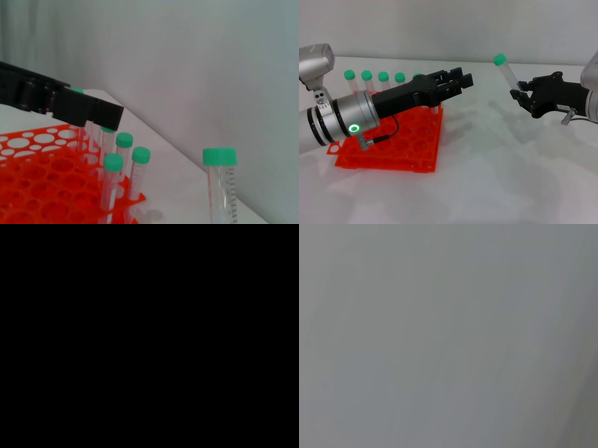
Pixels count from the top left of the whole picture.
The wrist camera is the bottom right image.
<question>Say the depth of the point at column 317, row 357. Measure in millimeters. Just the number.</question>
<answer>519</answer>
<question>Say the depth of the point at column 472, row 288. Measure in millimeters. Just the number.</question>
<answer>653</answer>
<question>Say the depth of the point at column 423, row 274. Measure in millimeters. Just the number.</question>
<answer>578</answer>
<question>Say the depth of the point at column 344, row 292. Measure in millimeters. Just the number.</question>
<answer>504</answer>
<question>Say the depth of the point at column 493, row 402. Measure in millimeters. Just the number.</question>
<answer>819</answer>
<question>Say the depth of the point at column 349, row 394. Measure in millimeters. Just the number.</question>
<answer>584</answer>
